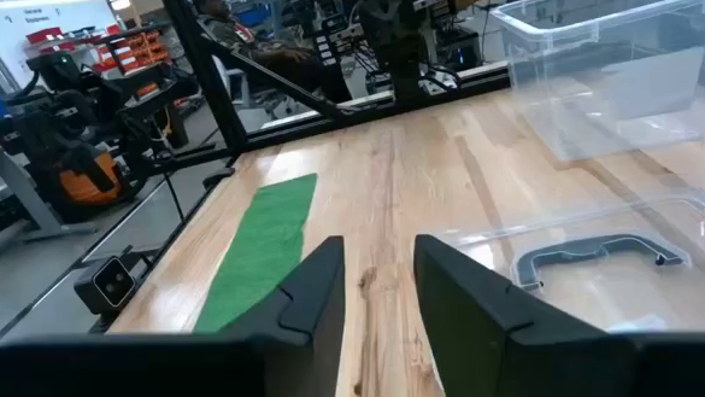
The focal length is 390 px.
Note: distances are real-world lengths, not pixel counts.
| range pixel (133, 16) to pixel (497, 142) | 199.0 inches |
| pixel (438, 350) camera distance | 3.5 inches |
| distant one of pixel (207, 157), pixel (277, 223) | pixel (207, 157) |
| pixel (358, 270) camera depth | 15.0 inches |
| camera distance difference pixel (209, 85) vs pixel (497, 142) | 8.2 inches |
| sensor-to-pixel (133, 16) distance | 169.6 inches |
